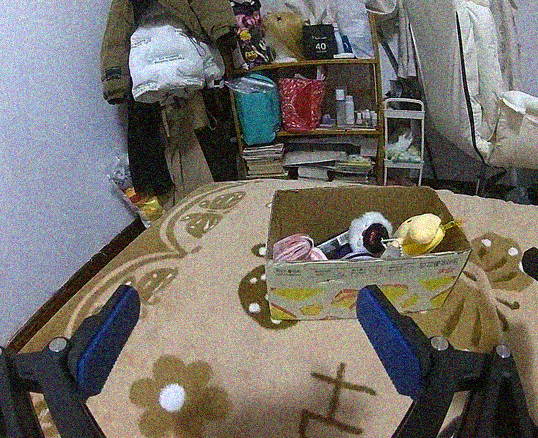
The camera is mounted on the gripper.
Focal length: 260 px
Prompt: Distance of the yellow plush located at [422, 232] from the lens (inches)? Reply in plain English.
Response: I'd estimate 9.4 inches.

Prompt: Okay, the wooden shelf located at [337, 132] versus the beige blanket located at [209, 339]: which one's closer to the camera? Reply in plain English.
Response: Closer: the beige blanket

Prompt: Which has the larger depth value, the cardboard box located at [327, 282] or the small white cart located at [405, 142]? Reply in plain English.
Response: The small white cart is further away.

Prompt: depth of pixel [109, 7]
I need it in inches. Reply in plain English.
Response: Roughly 33.9 inches.

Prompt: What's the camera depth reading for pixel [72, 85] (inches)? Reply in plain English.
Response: The depth is 32.5 inches.

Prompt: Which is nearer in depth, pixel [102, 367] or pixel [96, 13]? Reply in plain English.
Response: Pixel [102, 367], it seems.

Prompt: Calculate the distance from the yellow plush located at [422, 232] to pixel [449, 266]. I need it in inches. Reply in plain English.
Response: Estimated: 2.5 inches.

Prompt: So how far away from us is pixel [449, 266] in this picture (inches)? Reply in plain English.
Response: Roughly 9.7 inches.

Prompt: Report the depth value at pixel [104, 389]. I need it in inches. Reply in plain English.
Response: I'd say 8.8 inches.

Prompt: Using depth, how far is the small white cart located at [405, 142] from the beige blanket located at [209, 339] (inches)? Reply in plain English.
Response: Somewhere around 45.7 inches.

